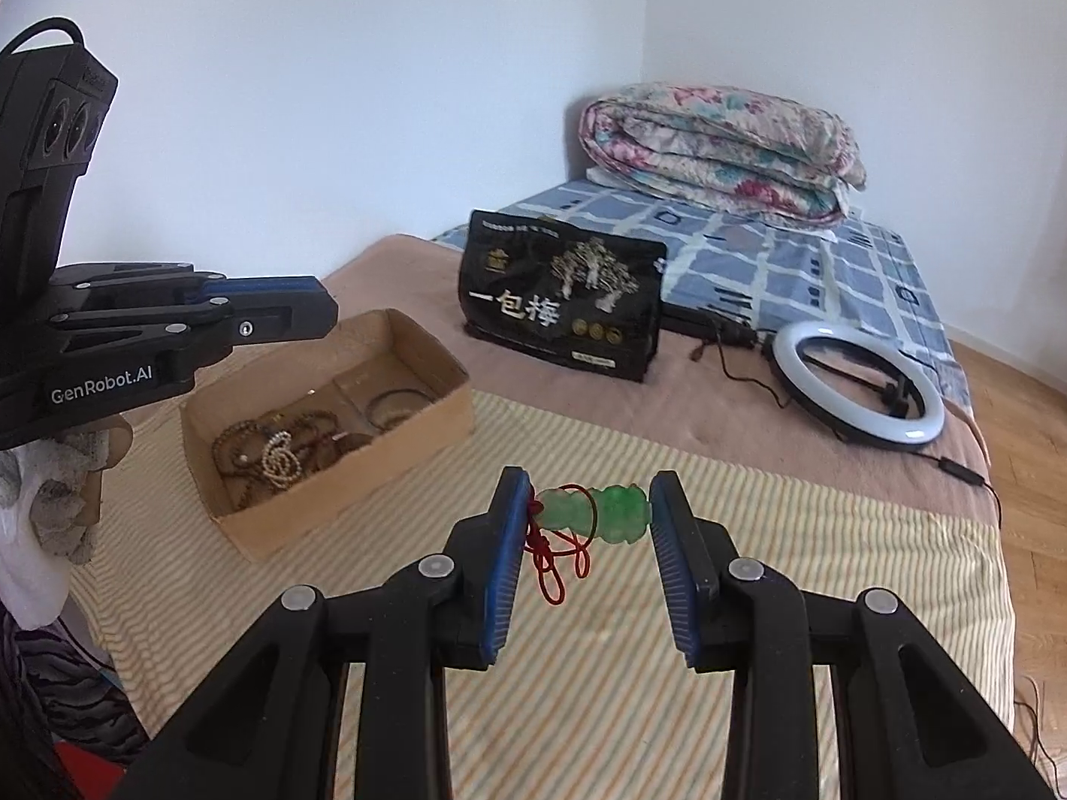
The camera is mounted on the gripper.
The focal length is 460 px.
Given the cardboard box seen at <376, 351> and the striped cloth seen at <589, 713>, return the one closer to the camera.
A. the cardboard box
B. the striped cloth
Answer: B
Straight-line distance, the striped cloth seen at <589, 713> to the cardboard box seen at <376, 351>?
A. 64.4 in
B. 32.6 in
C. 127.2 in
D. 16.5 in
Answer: D
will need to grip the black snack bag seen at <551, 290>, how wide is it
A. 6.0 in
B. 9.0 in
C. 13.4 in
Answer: A
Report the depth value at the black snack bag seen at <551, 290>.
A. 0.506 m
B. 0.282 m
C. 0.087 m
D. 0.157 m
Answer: A
